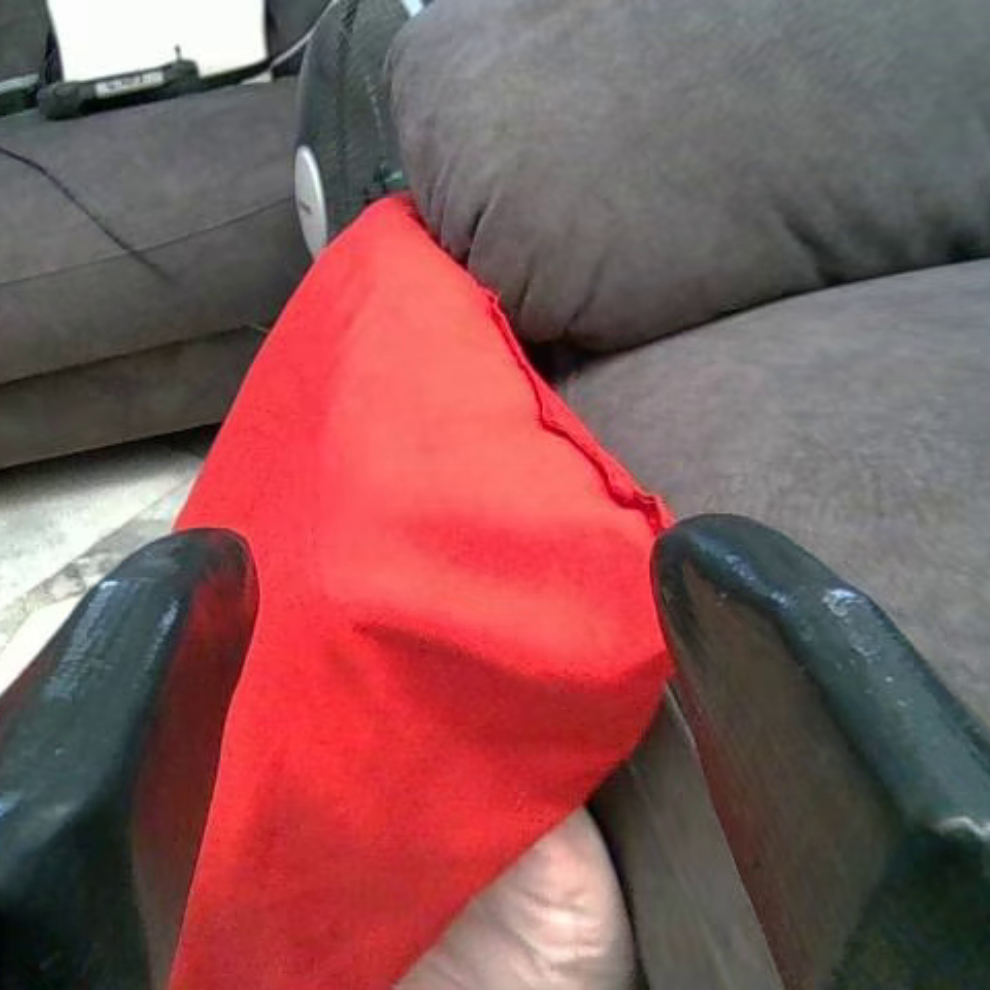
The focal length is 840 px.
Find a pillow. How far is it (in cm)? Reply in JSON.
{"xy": [407, 559], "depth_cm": 26.0}
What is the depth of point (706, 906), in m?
0.24
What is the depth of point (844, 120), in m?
0.35
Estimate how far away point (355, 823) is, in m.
0.29
